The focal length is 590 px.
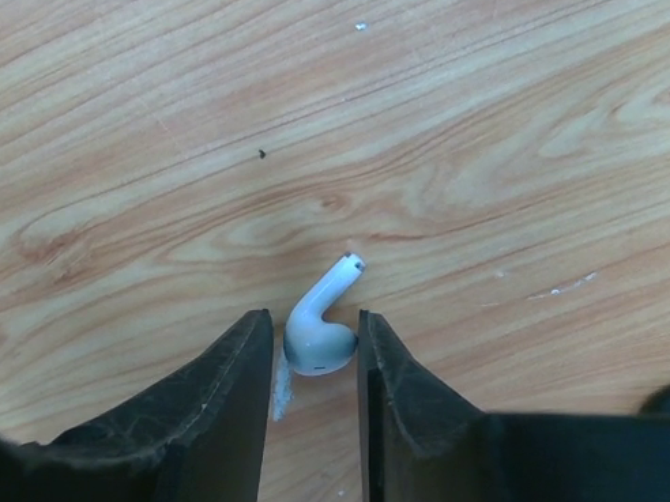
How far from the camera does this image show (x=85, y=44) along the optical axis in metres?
0.133

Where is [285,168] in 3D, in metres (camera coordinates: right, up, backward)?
(-0.012, 0.020, -0.142)

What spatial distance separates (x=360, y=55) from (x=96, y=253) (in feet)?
0.265

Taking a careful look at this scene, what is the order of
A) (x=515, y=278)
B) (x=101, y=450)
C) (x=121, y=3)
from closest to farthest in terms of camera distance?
(x=101, y=450)
(x=121, y=3)
(x=515, y=278)

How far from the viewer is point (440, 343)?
156mm

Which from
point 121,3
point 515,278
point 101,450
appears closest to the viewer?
point 101,450

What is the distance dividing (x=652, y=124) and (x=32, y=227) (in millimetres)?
155

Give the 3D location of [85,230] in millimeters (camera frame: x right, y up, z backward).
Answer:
(-62, 5, -144)

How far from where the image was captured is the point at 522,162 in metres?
0.145

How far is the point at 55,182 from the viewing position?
14.0 centimetres

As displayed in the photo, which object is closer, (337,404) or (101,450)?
(101,450)

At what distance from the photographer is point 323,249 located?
148mm

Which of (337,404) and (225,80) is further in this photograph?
(337,404)

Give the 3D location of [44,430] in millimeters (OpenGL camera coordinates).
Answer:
(-79, -49, -156)

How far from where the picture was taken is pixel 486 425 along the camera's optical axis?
3.4 centimetres

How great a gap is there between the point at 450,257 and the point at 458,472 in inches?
4.64

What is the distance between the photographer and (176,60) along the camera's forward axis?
0.135 meters

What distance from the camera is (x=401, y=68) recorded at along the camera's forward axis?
5.44 inches

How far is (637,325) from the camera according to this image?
15.8 cm

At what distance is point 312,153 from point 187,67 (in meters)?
0.035

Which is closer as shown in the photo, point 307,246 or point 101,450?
point 101,450

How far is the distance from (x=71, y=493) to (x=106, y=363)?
0.114 metres

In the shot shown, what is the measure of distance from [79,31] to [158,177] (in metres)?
0.037
